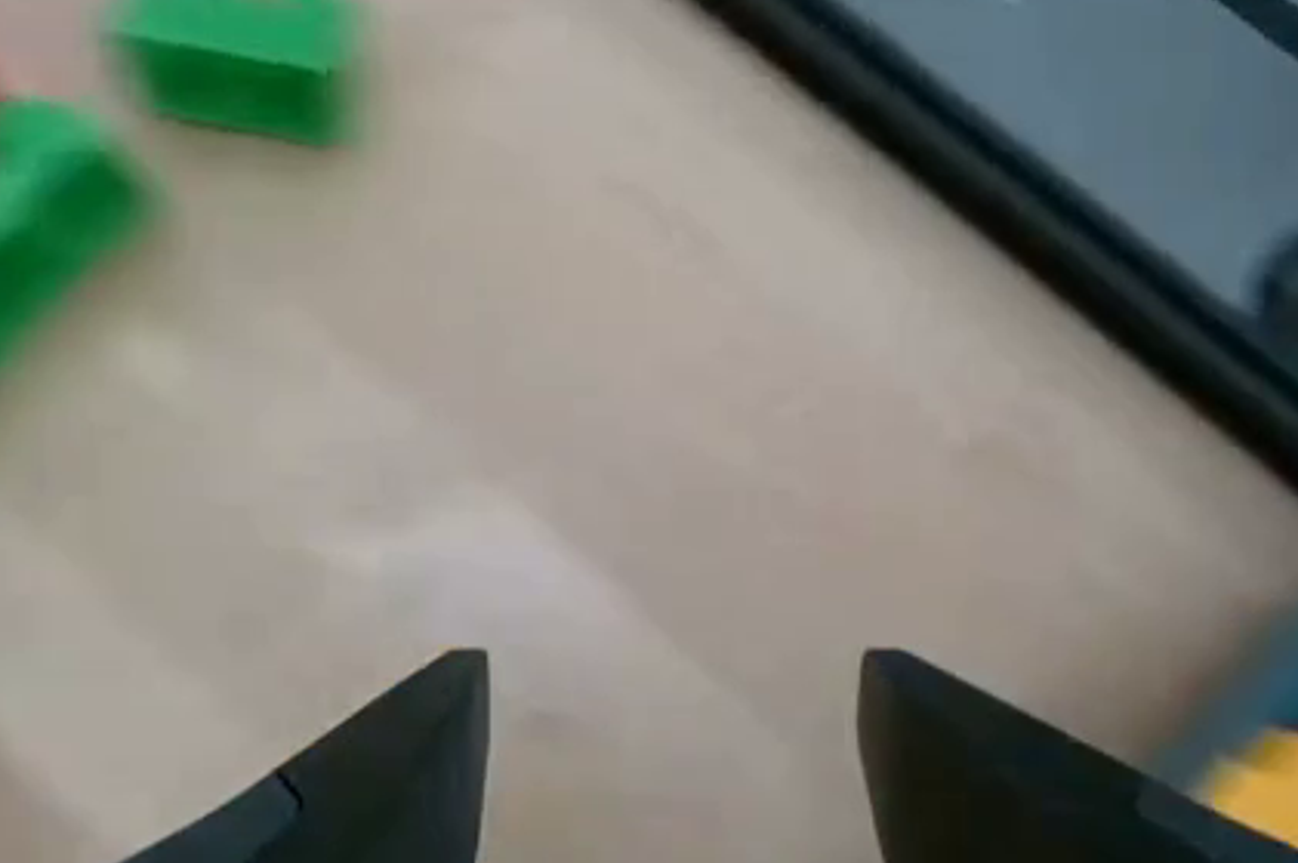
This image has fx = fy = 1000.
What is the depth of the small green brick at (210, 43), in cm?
27.1
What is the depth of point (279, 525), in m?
0.274
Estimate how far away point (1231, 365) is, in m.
0.283
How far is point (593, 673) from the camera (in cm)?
27.0
